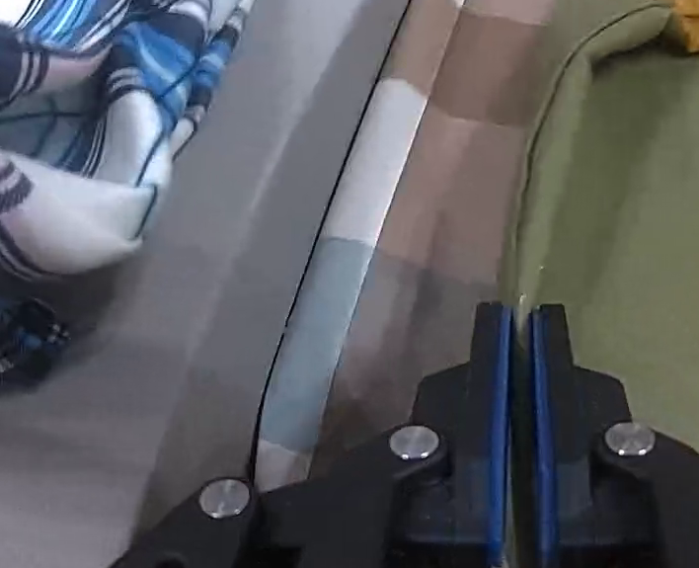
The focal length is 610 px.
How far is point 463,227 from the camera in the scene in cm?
16.5

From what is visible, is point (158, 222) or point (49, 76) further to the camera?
point (158, 222)

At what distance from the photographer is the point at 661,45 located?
0.19 meters

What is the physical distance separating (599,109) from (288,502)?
0.503 feet

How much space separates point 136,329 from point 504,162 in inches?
4.55

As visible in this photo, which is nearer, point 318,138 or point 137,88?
point 137,88

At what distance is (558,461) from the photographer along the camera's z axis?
0.07m

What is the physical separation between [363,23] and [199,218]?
8.4 cm

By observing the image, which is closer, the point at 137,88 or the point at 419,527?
the point at 419,527

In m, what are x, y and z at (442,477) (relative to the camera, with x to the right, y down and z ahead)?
(0.011, 0.026, 0.077)

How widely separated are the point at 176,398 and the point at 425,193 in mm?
95

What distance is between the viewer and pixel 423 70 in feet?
0.65

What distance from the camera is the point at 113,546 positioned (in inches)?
3.85

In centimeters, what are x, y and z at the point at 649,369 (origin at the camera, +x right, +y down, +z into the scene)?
(6.3, 2.1, 12.0)

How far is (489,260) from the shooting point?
6.28 inches

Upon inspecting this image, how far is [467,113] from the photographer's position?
7.35 inches

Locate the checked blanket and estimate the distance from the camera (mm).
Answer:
(439, 114), 187 mm

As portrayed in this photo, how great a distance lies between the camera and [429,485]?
0.08 meters
